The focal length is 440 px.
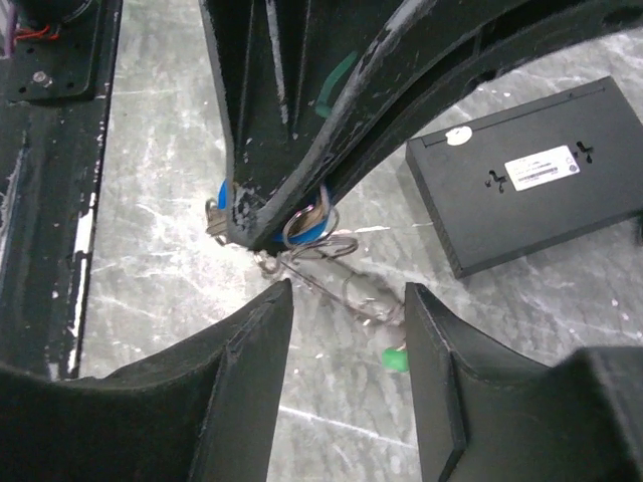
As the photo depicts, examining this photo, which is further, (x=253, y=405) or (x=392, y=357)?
(x=392, y=357)

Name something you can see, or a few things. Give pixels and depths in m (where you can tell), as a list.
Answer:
- green key (393, 358): 0.277 m
- keyring (355, 287)
- black box (546, 171): 0.278 m
- blue key (305, 233): 0.125 m

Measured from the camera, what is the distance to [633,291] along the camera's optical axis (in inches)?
10.60

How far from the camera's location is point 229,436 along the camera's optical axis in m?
0.085

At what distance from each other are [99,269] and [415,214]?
0.231m

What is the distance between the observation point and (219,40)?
0.117 meters

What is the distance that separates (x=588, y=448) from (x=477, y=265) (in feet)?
0.820

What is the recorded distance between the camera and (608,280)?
0.899 ft

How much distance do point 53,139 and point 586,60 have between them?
0.434 m

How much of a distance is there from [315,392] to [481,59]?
0.235 metres

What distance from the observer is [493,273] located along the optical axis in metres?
0.287

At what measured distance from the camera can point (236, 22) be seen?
0.118 meters

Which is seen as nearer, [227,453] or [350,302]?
[227,453]

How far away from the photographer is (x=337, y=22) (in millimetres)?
103

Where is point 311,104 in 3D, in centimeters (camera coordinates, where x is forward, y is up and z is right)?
(10.9, 3.4, -0.2)

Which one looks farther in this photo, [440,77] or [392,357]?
[392,357]

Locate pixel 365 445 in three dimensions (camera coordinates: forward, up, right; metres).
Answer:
(0.267, -0.126, 0.027)

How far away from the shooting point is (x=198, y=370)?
0.250 feet
